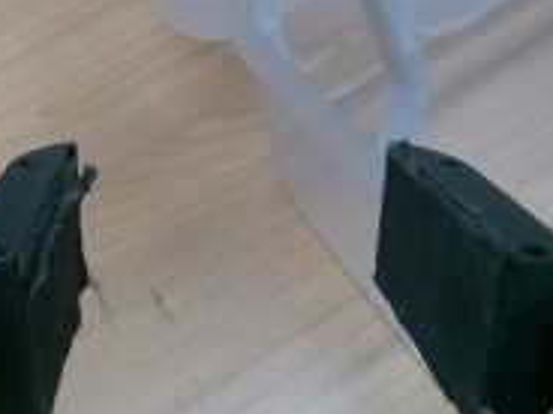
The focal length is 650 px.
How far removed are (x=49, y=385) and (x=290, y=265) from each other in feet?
0.599

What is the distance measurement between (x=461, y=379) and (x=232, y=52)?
0.248m

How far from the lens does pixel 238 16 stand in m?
0.194

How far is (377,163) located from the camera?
15.9 cm

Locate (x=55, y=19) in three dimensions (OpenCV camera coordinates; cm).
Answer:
(-12.0, -10.2, 33.4)

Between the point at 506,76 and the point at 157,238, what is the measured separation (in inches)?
6.37

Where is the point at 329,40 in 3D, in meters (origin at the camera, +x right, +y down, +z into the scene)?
(0.024, -0.078, 0.309)

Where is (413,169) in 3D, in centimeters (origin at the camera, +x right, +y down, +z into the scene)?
(1.9, -0.6, 9.7)

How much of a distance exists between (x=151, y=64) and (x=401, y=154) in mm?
234

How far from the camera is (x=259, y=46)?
0.187 meters

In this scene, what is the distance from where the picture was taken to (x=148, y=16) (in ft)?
1.078

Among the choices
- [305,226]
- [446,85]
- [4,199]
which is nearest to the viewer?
[4,199]

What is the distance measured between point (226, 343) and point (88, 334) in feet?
0.180

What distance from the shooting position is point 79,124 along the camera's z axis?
0.300 m

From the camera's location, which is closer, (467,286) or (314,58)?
(467,286)

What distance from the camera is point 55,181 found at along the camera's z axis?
0.288 feet

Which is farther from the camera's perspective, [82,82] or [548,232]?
[82,82]

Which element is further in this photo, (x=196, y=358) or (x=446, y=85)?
(x=446, y=85)

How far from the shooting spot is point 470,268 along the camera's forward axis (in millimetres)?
84

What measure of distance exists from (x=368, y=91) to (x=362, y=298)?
9.4 centimetres

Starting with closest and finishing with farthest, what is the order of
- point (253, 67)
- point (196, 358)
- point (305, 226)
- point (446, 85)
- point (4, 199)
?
point (4, 199), point (253, 67), point (196, 358), point (305, 226), point (446, 85)

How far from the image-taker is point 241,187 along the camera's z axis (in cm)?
27.7

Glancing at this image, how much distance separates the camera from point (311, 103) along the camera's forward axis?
175mm
